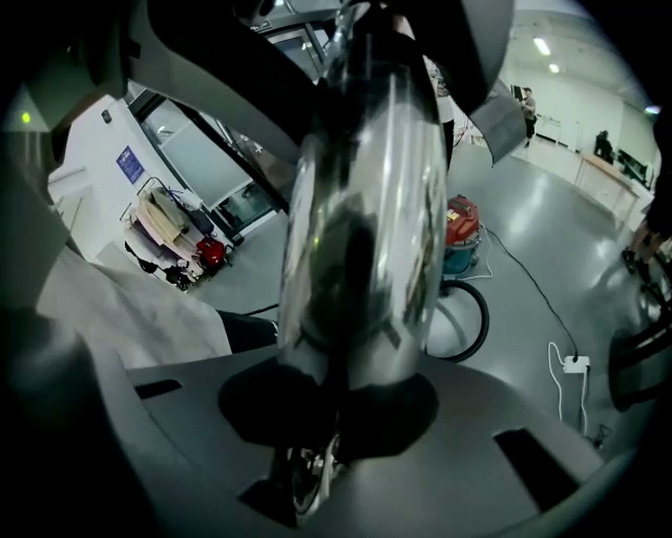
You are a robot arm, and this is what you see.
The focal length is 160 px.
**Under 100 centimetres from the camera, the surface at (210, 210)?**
No

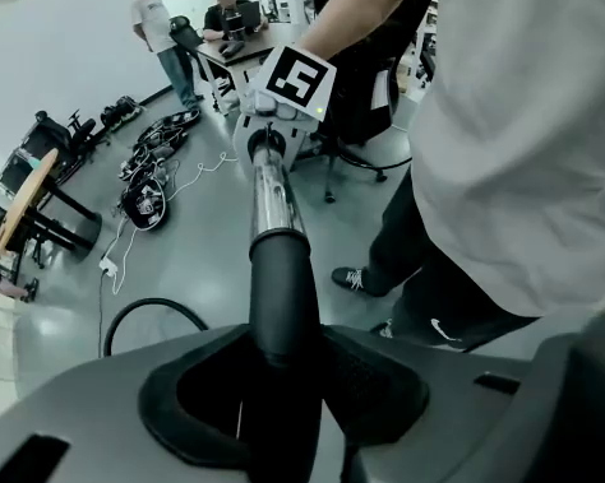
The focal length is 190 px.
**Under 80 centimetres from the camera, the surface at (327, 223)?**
No

